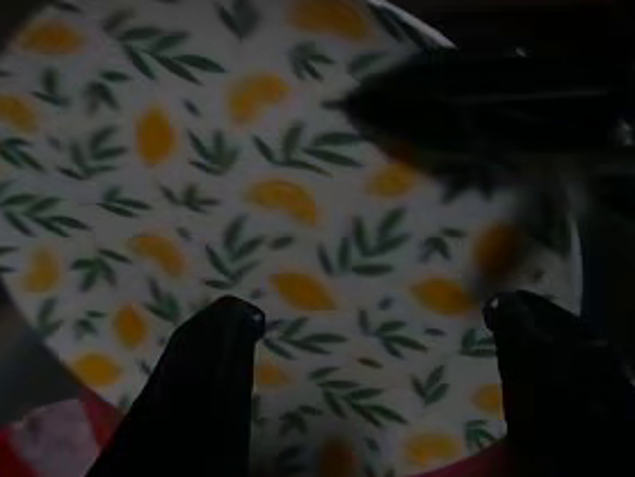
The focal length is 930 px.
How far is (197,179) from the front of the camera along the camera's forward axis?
0.28 m

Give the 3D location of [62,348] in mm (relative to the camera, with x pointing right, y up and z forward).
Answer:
(-91, -39, 330)

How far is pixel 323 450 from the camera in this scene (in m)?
0.31

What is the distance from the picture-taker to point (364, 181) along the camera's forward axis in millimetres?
267

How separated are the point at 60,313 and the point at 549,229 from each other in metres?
0.17

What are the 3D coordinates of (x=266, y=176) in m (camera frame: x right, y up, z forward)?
(-0.015, 0.018, 0.276)

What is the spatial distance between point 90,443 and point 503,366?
33.0cm

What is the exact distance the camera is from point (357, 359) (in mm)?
304

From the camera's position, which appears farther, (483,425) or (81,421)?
(81,421)

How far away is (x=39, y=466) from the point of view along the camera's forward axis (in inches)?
15.80

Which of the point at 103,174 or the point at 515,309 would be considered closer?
the point at 515,309

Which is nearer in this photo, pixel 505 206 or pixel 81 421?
pixel 505 206

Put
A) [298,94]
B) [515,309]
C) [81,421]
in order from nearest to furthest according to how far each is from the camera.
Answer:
[515,309] < [298,94] < [81,421]

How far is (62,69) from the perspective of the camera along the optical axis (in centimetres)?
27.0

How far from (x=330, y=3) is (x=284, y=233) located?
3.19 inches

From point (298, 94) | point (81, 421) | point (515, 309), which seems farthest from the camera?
point (81, 421)

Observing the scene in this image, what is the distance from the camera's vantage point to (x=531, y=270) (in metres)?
0.27

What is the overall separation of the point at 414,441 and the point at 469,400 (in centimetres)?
2.4

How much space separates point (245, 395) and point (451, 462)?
0.23m

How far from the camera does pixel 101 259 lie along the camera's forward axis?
0.31 metres

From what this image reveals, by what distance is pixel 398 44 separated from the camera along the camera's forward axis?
228 millimetres

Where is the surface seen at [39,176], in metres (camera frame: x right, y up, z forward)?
(-0.089, 0.020, 0.296)
